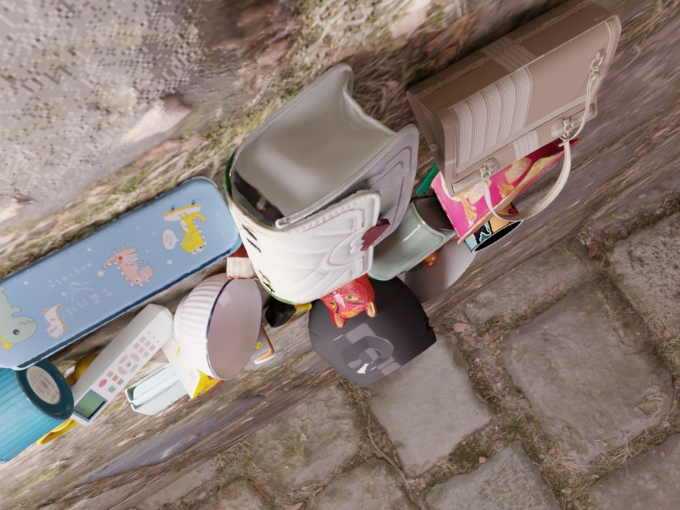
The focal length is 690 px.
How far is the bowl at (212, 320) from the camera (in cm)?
75.8
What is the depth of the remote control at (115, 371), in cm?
72.3
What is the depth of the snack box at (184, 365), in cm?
84.5
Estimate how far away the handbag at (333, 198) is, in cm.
55.6
